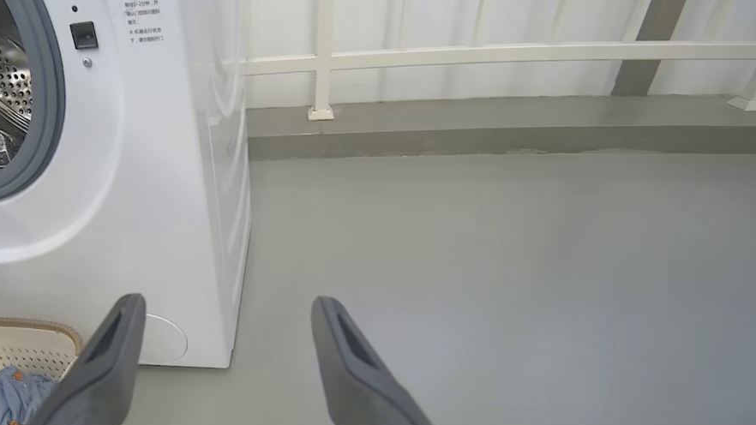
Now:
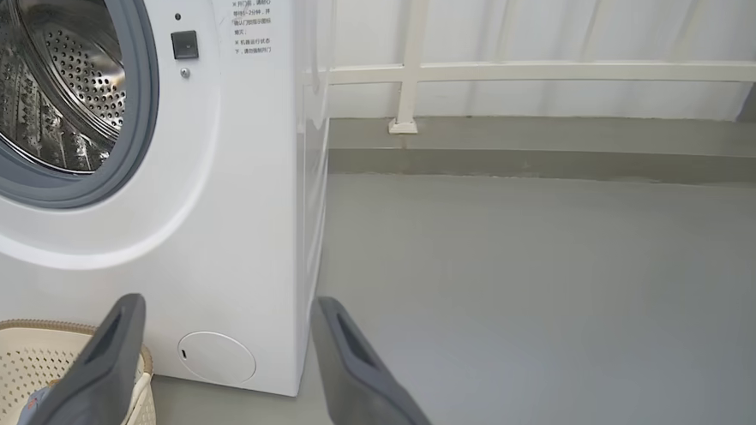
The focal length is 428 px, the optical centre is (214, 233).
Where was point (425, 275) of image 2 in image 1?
[343, 248]
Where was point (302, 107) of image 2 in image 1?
[200, 92]
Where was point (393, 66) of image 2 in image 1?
[307, 56]
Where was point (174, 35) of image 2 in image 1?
[73, 26]
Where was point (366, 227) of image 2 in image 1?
[290, 209]
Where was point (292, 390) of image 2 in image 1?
[224, 362]
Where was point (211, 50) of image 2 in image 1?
[108, 40]
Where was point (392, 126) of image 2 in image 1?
[310, 113]
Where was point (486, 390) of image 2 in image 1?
[395, 345]
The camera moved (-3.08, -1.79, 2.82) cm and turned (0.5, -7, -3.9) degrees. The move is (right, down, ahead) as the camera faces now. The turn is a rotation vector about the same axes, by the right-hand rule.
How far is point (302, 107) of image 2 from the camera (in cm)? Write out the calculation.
Same point in image 1: (200, 92)
Lens distortion: small
Without the rotation = (200, 92) rotated by (-0.5, 7, 3.9) degrees = (262, 97)
Parallax in x = 262 - 302 = -40 px
Pixels from centre = 262 - 214 = 48 px
Depth = (focal length · move right - pixels from centre · move ahead) / parallax = (428 · (-3.08) - 48 · 2.82) / (-40) = (-1318.24 - 135.36) / (-40) = -1453.6 / (-40) = 36.3 cm
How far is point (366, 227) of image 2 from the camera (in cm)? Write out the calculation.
Same point in image 1: (290, 209)
Lens distortion: small
Without the rotation = (290, 209) rotated by (-0.5, 7, 3.9) degrees = (347, 219)
Parallax in x = 347 - 366 = -19 px
Pixels from centre = 347 - 214 = 133 px
Depth = (focal length · move right - pixels from centre · move ahead) / parallax = (428 · (-3.08) - 133 · 2.82) / (-19) = (-1318.24 - 375.06) / (-19) = -1693.3 / (-19) = 89.1 cm
